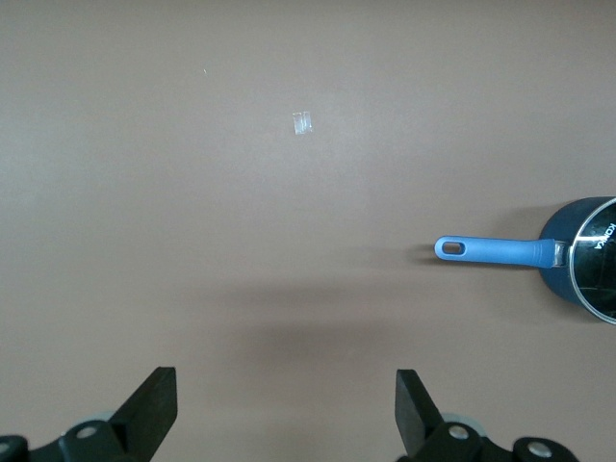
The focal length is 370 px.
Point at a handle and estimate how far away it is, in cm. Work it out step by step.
Position in the image: (491, 251)
Edge pixels: (500, 238), (500, 263)
Apparent span = 263 - 238 = 25 px
Actual span ≈ 3.1 cm
Distance = focal length × actual span / apparent span = 370 × 3.1 / 25 = 45.9 cm
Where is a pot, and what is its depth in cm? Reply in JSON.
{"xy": [586, 260], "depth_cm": 45.9}
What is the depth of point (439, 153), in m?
0.534
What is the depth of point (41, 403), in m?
0.589
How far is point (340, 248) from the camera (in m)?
0.551
